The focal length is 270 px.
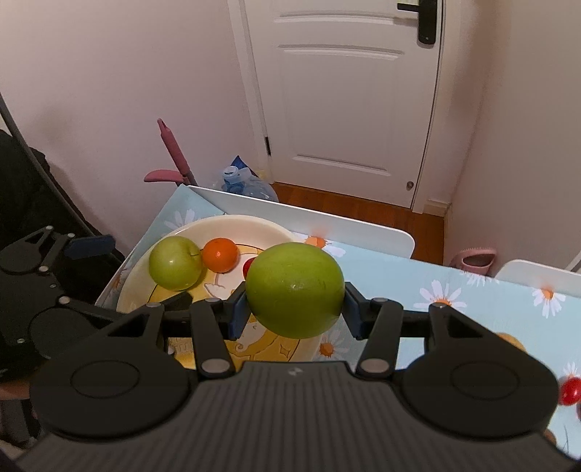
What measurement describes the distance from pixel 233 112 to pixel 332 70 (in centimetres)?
46.4

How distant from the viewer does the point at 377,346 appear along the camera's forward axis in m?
0.066

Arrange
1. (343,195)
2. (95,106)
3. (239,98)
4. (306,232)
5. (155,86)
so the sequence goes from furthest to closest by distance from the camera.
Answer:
(343,195) → (239,98) → (155,86) → (95,106) → (306,232)

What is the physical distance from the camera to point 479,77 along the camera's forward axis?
2.306ft

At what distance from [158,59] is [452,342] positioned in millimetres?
932

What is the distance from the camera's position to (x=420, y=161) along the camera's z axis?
1.085 metres

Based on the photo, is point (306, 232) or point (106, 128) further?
point (106, 128)

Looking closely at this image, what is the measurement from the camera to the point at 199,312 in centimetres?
8.8

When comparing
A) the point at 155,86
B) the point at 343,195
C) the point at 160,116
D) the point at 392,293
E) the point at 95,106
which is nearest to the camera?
the point at 392,293

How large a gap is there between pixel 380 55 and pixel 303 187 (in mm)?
831

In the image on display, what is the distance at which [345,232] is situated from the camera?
0.271m

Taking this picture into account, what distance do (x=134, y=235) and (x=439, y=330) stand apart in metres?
0.891

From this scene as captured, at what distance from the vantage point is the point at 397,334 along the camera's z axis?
7.1cm

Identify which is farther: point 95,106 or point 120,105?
point 120,105

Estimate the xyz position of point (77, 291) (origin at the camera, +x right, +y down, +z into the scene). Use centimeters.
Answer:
(-42.8, 13.7, 39.7)

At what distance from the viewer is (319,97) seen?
1.051m

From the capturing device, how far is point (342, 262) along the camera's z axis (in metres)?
0.270

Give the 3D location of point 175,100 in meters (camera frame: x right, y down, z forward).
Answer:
(-0.399, -0.413, 0.789)

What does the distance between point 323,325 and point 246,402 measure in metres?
0.076

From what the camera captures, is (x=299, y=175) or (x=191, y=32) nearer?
(x=191, y=32)

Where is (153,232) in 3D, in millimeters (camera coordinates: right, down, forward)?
(-154, 11, 270)

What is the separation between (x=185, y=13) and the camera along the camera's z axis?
2.184ft

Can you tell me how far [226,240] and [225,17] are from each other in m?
1.047
